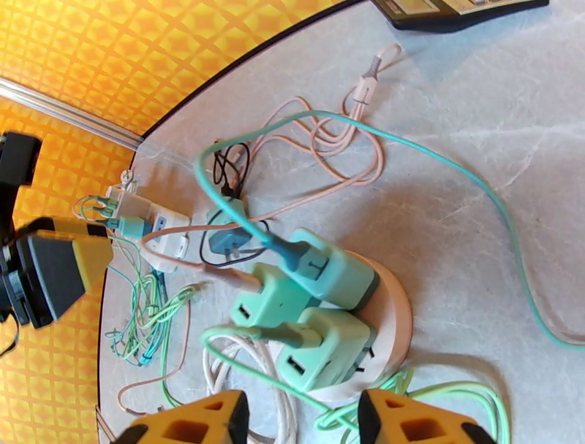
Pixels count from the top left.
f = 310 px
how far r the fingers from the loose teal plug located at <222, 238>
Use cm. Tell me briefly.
Close to 21.7cm.

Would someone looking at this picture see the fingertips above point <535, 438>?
Yes.

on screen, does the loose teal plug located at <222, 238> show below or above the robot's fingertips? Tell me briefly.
In the picture, the loose teal plug located at <222, 238> is above the robot's fingertips.

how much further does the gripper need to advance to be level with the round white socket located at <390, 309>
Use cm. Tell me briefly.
Estimated 7.2cm.

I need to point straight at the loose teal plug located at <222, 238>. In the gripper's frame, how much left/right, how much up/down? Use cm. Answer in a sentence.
The sideways and vertical offset from the gripper's axis to the loose teal plug located at <222, 238> is 7.7cm left and 4.6cm down.

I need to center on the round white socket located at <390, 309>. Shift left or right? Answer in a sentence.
It's right for the round white socket located at <390, 309>.

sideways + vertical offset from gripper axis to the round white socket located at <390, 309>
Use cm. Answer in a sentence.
The alignment correction needed for the round white socket located at <390, 309> in the gripper's frame is 4.8cm right and 2.7cm down.

